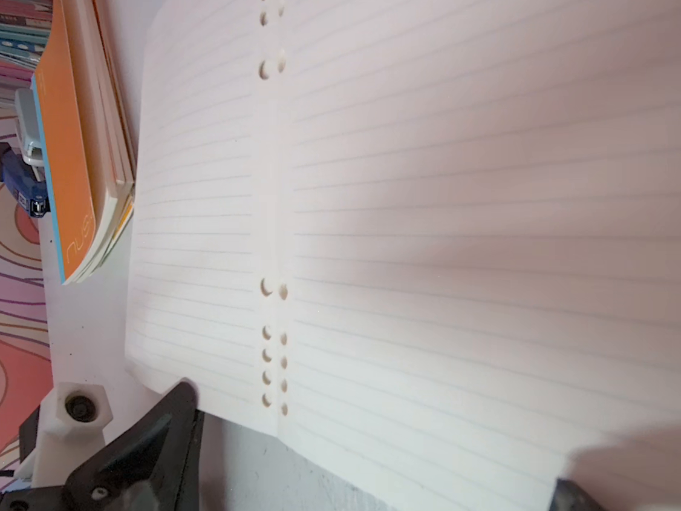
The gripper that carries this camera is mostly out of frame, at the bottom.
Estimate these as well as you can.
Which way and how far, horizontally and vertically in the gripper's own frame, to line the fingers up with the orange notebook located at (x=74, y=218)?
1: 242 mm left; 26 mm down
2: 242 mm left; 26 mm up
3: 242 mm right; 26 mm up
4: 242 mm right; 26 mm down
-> 1
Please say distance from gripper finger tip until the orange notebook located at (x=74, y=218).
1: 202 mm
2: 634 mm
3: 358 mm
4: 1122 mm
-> 3
